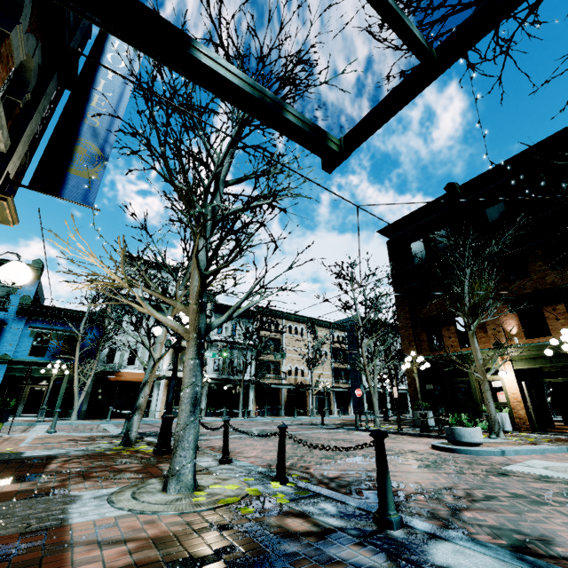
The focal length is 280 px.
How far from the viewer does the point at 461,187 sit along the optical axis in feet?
58.9

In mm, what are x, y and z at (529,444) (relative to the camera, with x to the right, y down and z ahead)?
(8357, 5456, 9672)

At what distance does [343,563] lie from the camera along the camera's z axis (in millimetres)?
2266

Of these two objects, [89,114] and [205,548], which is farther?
[89,114]

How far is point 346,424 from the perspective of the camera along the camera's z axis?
1947cm

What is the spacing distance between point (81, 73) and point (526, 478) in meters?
11.1

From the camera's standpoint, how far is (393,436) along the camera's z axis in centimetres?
1295

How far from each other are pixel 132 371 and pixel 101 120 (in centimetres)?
2397

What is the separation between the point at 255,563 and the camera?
89.8 inches

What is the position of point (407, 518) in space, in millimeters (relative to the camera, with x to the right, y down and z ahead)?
(1338, 2538, 3070)

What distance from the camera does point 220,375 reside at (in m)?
28.4

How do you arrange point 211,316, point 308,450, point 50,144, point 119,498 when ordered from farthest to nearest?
point 211,316 → point 308,450 → point 50,144 → point 119,498

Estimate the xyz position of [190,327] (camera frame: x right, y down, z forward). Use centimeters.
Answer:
(-156, 72, 473)

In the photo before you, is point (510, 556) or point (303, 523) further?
point (303, 523)

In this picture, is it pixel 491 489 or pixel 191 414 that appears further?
pixel 491 489

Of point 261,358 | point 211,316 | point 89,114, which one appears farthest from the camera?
point 261,358

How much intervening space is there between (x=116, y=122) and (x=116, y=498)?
5811 millimetres

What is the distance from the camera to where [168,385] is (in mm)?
25609

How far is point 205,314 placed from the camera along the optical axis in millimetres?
4883

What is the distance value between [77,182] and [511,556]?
6.56 metres

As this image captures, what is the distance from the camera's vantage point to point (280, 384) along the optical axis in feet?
106

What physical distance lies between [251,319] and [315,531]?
3017 centimetres

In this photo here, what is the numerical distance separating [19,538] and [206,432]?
12.0 meters
